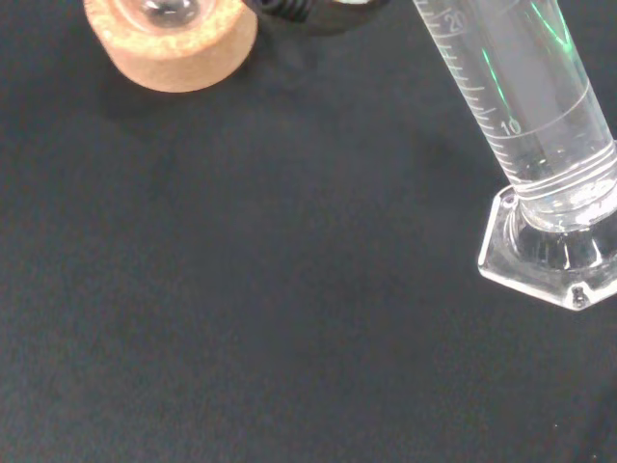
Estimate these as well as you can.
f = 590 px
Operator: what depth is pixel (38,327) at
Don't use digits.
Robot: twenty-six centimetres
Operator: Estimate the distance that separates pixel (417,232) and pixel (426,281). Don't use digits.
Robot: two centimetres
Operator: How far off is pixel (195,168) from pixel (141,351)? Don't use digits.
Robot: nine centimetres
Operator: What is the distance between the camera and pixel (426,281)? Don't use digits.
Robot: twenty-seven centimetres
